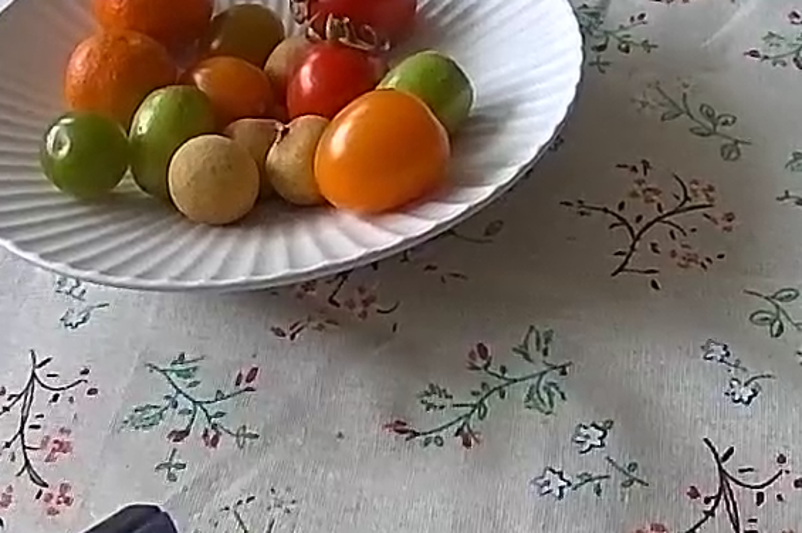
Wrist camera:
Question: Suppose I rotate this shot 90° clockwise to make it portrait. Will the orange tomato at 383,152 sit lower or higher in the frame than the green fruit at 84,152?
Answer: lower

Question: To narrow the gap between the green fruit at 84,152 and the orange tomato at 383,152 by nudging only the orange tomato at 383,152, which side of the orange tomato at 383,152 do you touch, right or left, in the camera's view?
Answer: right

